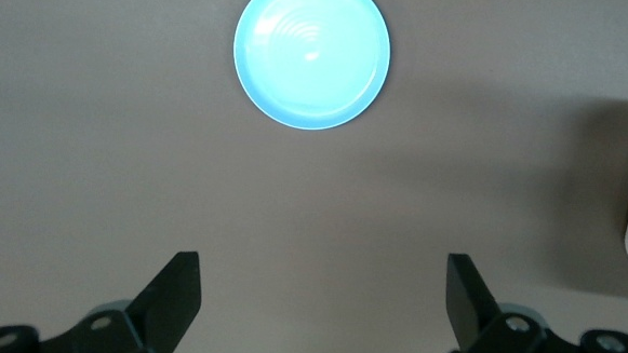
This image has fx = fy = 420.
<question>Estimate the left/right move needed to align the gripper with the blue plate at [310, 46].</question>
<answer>1.5 inches to the left.</answer>
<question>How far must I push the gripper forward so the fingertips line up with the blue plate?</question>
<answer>13.9 inches.</answer>
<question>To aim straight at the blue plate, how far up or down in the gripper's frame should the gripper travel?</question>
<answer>4.7 inches up.</answer>
